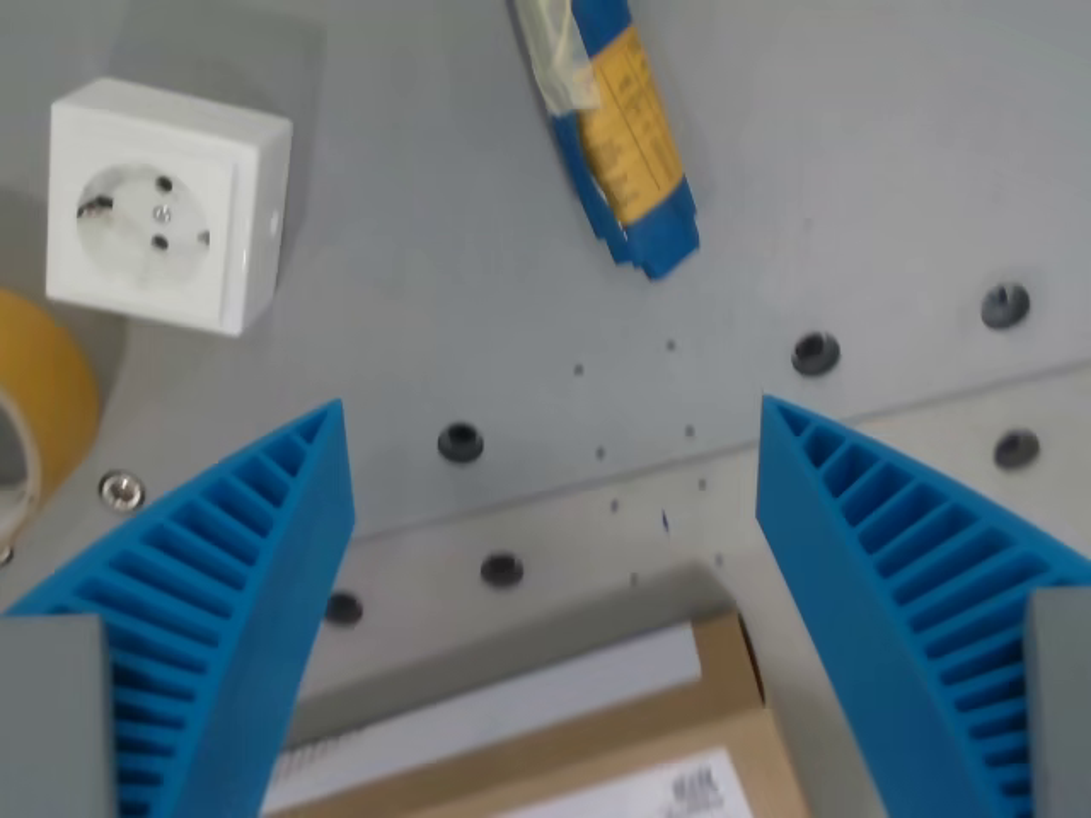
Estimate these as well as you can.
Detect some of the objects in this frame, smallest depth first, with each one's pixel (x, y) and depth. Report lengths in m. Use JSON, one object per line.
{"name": "white power socket", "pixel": [166, 207], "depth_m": 0.331}
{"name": "blue battery pack", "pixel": [657, 242], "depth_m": 0.340}
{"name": "yellow tape roll", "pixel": [48, 387], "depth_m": 0.362}
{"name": "brown cardboard box", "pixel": [725, 709], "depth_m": 0.386}

